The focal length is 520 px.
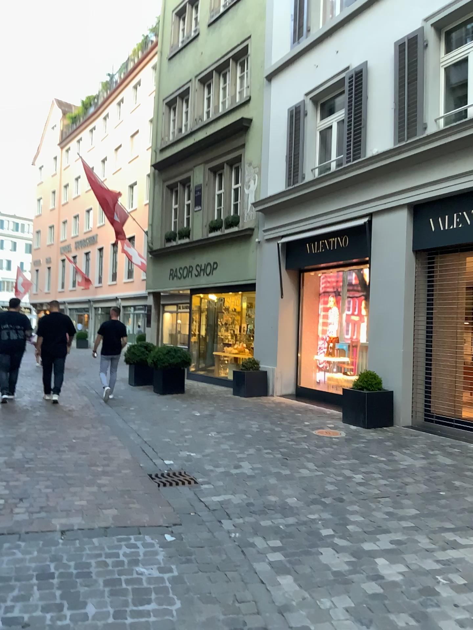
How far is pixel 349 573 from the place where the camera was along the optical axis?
114 inches

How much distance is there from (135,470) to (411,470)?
8.38 feet

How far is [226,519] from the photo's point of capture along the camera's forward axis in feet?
11.9

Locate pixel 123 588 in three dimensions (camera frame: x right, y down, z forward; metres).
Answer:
(-0.56, 1.39, 2.59)

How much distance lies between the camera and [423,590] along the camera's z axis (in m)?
2.72

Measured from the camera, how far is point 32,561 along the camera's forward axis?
2.81 meters

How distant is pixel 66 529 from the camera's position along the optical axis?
10.8ft

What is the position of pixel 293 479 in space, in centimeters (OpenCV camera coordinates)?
(50, 149, 455)

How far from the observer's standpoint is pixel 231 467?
488 centimetres

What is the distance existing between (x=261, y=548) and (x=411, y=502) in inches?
59.9

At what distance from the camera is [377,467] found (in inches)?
195

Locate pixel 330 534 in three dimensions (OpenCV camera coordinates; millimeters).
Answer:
(618, 1476, 3418)

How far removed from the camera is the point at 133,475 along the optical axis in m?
4.55

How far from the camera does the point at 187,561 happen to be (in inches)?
116
